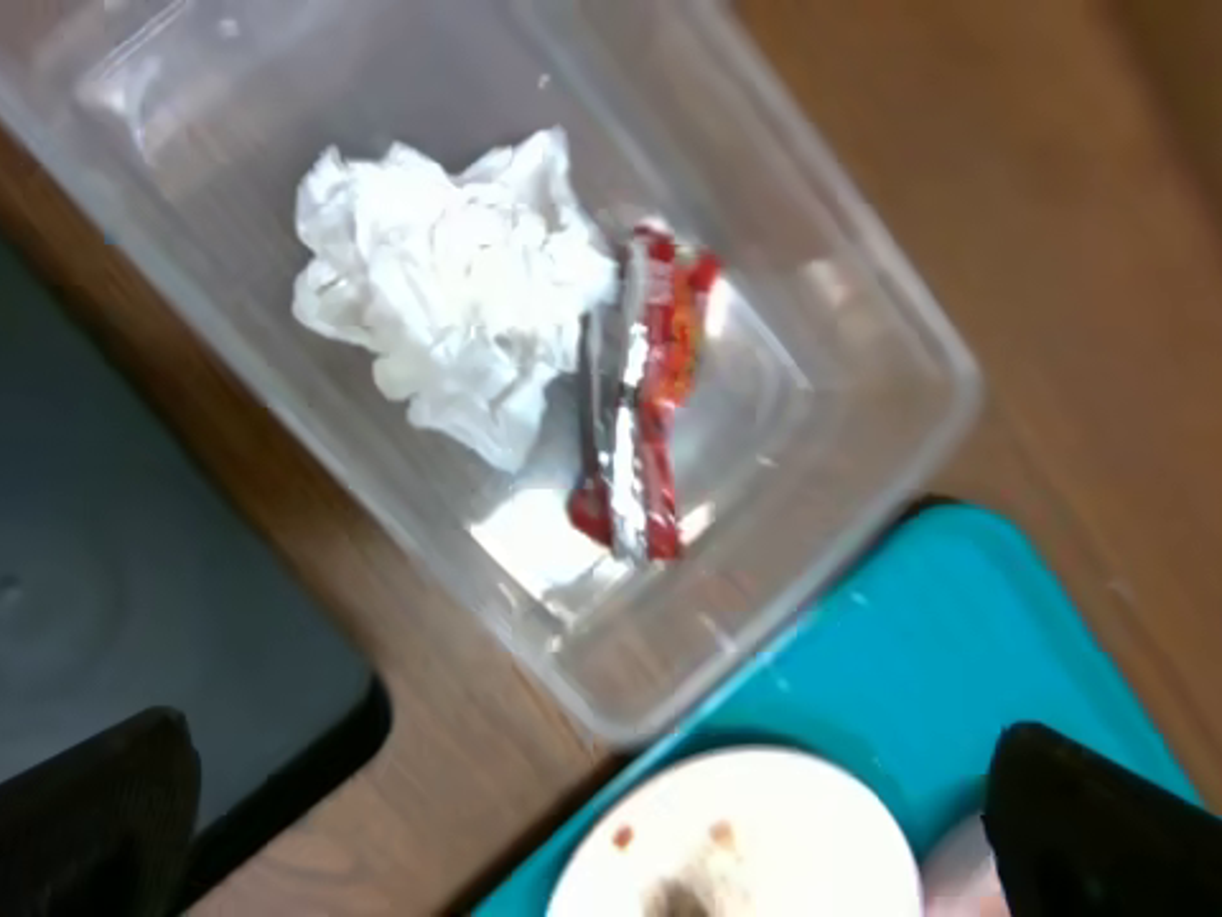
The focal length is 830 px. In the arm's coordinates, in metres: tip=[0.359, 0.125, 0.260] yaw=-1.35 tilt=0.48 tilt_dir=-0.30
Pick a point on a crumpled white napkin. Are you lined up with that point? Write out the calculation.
Crumpled white napkin: pixel (436, 286)
Where the gripper would land: (439, 511)
Error right in the picture ~ -0.004 m
Error up in the picture ~ 0.088 m
Picture right, in the arm's axes = (cos(yaw), sin(yaw)) = (cos(-1.35), sin(-1.35)) = (0.219, -0.976)
Picture up, in the arm's axes = (-sin(yaw), cos(yaw)) = (0.976, 0.219)
Move = error right * picture right + error up * picture up = -0.004 * (0.219, -0.976) + 0.088 * (0.976, 0.219) = (0.085, 0.023) m
Target = tip + move = (0.359, 0.125) + (0.085, 0.023) = (0.444, 0.148) m
Length of the move = sqrt(0.085**2 + 0.023**2) = 0.088 m
Lined up (within 0.02 m)? 0.088 >= 0.02, so no
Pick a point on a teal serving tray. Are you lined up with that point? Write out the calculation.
Teal serving tray: pixel (976, 640)
Where the gripper would land: (439, 511)
Error right in the picture ~ 0.269 m
Error up in the picture ~ -0.071 m
Picture right, in the arm's axes = (cos(yaw), sin(yaw)) = (cos(-1.35), sin(-1.35)) = (0.219, -0.976)
Picture up, in the arm's axes = (-sin(yaw), cos(yaw)) = (0.976, 0.219)
Move = error right * picture right + error up * picture up = 0.269 * (0.219, -0.976) + (-0.071) * (0.976, 0.219) = (-0.010, -0.278) m
Target = tip + move = (0.359, 0.125) + (-0.010, -0.278) = (0.349, -0.153) m
Length of the move = sqrt((-0.010)**2 + (-0.278)**2) = 0.278 m
Lined up (within 0.02 m)? 0.278 >= 0.02, so no
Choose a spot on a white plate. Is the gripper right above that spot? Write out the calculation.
White plate: pixel (734, 841)
Where the gripper would land: (439, 511)
Error right in the picture ~ 0.134 m
Error up in the picture ~ -0.156 m
Picture right, in the arm's axes = (cos(yaw), sin(yaw)) = (cos(-1.35), sin(-1.35)) = (0.219, -0.976)
Picture up, in the arm's axes = (-sin(yaw), cos(yaw)) = (0.976, 0.219)
Move = error right * picture right + error up * picture up = 0.134 * (0.219, -0.976) + (-0.156) * (0.976, 0.219) = (-0.123, -0.165) m
Target = tip + move = (0.359, 0.125) + (-0.123, -0.165) = (0.236, -0.040) m
Length of the move = sqrt((-0.123)**2 + (-0.165)**2) = 0.206 m
Lined up (within 0.02 m)? 0.206 >= 0.02, so no
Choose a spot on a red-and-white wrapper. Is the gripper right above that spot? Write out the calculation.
Red-and-white wrapper: pixel (645, 390)
Where the gripper would land: (439, 511)
Error right in the picture ~ 0.080 m
Error up in the picture ~ 0.052 m
Picture right, in the arm's axes = (cos(yaw), sin(yaw)) = (cos(-1.35), sin(-1.35)) = (0.219, -0.976)
Picture up, in the arm's axes = (-sin(yaw), cos(yaw)) = (0.976, 0.219)
Move = error right * picture right + error up * picture up = 0.080 * (0.219, -0.976) + 0.052 * (0.976, 0.219) = (0.068, -0.067) m
Target = tip + move = (0.359, 0.125) + (0.068, -0.067) = (0.427, 0.058) m
Length of the move = sqrt(0.068**2 + (-0.067)**2) = 0.095 m
Lined up (within 0.02 m)? 0.095 >= 0.02, so no
